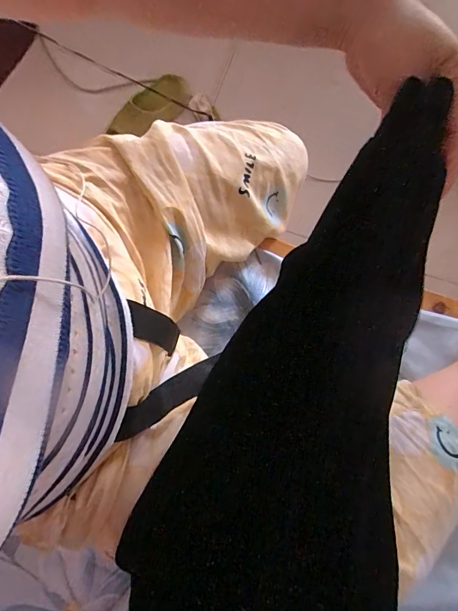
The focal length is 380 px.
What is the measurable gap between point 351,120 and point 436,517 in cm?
101.7

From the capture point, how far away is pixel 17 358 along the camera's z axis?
214 millimetres

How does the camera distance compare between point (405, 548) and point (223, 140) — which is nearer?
point (405, 548)

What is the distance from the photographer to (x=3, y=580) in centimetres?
50.5

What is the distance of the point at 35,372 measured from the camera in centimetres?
22.7

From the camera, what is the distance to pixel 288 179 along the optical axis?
53.6cm

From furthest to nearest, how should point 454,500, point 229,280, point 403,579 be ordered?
point 229,280 → point 454,500 → point 403,579

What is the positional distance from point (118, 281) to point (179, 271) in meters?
0.117

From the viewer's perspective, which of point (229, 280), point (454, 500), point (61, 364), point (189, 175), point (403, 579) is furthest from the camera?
point (229, 280)

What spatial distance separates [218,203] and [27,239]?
29.4 centimetres

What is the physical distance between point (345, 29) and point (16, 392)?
1.056ft

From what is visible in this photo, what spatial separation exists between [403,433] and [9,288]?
0.381m

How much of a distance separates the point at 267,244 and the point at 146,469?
1.124ft

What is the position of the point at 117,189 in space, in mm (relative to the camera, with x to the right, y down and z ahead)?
(-123, -131, 432)

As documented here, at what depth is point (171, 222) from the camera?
1.430ft

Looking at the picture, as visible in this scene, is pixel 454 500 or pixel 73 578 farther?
pixel 73 578

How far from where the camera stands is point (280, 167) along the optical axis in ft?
1.710

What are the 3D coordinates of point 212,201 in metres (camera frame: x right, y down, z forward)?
(-0.019, -0.130, 0.472)

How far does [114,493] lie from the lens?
0.359 meters

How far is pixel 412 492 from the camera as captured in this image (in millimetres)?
357

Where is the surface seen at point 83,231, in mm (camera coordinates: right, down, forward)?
(-129, -67, 346)

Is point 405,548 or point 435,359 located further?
point 435,359

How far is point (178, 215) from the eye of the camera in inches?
17.23
